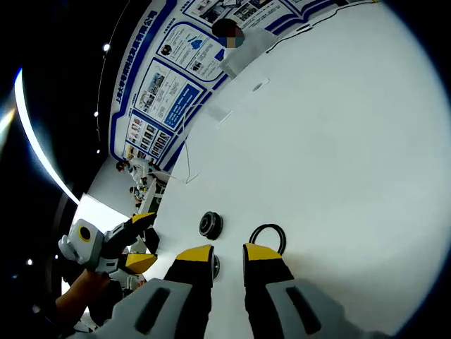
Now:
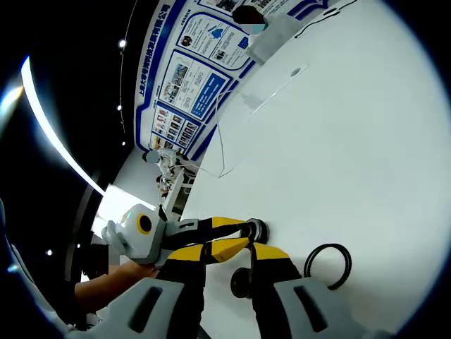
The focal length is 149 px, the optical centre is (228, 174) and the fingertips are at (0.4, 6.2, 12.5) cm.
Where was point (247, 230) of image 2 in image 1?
[204, 222]
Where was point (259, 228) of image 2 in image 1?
[213, 219]
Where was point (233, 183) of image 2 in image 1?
[197, 187]
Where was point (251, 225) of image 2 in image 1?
[208, 217]
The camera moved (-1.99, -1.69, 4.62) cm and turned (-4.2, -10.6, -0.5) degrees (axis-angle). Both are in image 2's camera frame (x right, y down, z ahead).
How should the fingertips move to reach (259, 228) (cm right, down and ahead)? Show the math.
In image 1: (213, 219)
Lens distortion: too large to triangulate
Depth by eye ≈ 17.3 cm
Right of the camera ≈ 3.8 cm
Down from the camera ≈ 6.6 cm
From the fingertips = (right, down, depth) − fingertips = (3.8, 6.6, 17.3) − (0.4, 6.2, 12.5) = (3.4, 0.4, 4.8) cm
Between the fingers? no
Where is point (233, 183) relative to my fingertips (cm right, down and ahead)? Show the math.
In image 1: (197, 187)
Lens distortion: small
With the camera's turn undone = (197, 187) rotated by (4.2, 10.6, 0.5) degrees = (225, 176)
Parallax in x = 225 − 233 = -8 px, too small to triangulate
Depth by eye ≈ 34.7 cm
Right of the camera ≈ 1.2 cm
Down from the camera ≈ 1.9 cm
From the fingertips = (right, down, depth) − fingertips = (1.2, 1.9, 34.7) − (0.4, 6.2, 12.5) = (0.8, -4.3, 22.2) cm
Between the fingers? no
